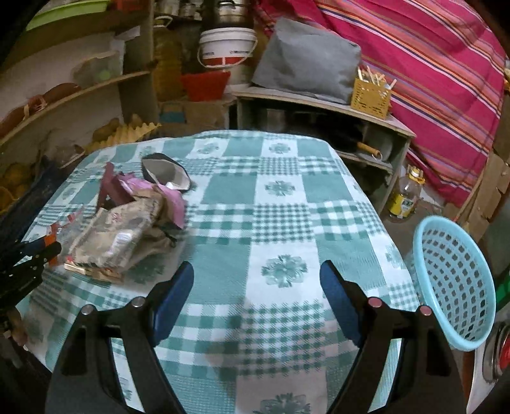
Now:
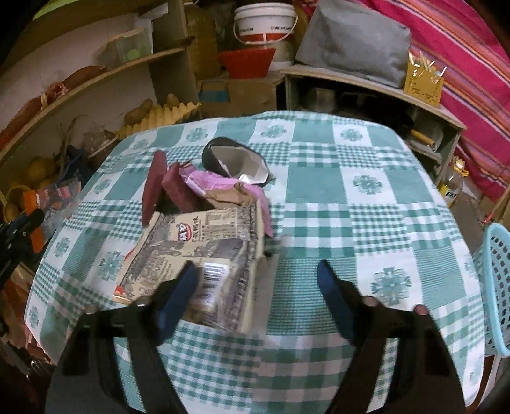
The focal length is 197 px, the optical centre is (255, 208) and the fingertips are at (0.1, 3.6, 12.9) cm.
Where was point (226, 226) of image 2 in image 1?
[136, 211]
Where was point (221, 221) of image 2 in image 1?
[134, 208]
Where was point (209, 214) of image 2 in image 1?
[129, 204]
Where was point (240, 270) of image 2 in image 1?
[136, 236]
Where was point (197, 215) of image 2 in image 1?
[123, 206]
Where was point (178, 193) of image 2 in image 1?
[114, 192]
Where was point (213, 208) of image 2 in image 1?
[133, 201]
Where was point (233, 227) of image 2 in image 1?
[140, 211]
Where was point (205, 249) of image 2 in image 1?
[121, 225]
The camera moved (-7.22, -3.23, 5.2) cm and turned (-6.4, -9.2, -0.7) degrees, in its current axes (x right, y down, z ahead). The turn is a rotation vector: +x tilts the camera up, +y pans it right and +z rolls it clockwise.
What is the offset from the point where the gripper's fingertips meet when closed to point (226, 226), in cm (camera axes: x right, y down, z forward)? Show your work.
Same point in image 1: (136, 211)
Lens distortion: too large to triangulate
Depth ≈ 14.3 cm
Right of the camera = (x − centre x) × depth ÷ focal length = (226 − 255) × 14.3 ÷ 197 = -2.1 cm
Down from the camera = (y − centre y) × depth ÷ focal length = (226 − 208) × 14.3 ÷ 197 = 1.3 cm
From the fingertips = (right, down, depth) − fingertips = (-2.1, 1.3, 14.3) − (0.1, 3.6, 12.9) = (-2.2, -2.3, 1.4) cm
Would the fingertips close on that exact spot? no
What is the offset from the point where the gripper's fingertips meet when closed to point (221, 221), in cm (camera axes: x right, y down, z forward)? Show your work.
Same point in image 1: (134, 208)
Lens distortion: too large to triangulate
Depth ≈ 14.8 cm
Right of the camera = (x − centre x) × depth ÷ focal length = (221 − 255) × 14.8 ÷ 197 = -2.6 cm
Down from the camera = (y − centre y) × depth ÷ focal length = (221 − 208) × 14.8 ÷ 197 = 1.0 cm
From the fingertips = (right, down, depth) − fingertips = (-2.6, 1.0, 14.8) − (0.1, 3.6, 12.9) = (-2.7, -2.6, 1.9) cm
Would the fingertips close on that exact spot? no
